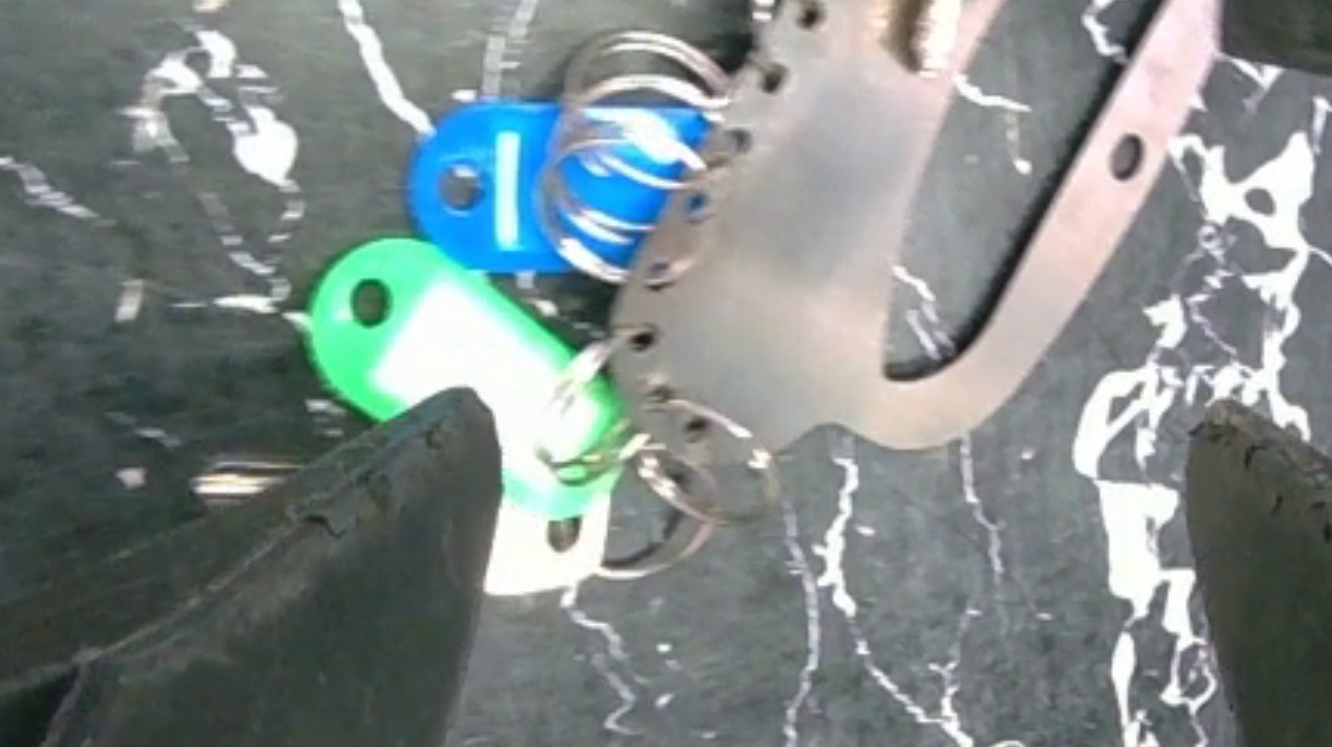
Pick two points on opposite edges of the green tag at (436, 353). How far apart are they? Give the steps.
Physical size: about 4.2 cm
Edges: (324, 283), (589, 449)
Apparent size = sqrt((589 - 324)^2 + (449 - 283)^2) = 313 px
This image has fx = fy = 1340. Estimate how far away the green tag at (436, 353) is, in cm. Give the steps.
Distance from the camera = focal length * physical size / apparent size = 1340 * 4.2 / 313 = 18.0 cm
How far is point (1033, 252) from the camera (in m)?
0.221
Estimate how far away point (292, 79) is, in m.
0.160
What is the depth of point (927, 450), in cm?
22.2
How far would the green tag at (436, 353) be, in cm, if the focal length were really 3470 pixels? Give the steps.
Distance from the camera = focal length * physical size / apparent size = 3470 * 4.2 / 313 = 46.6 cm
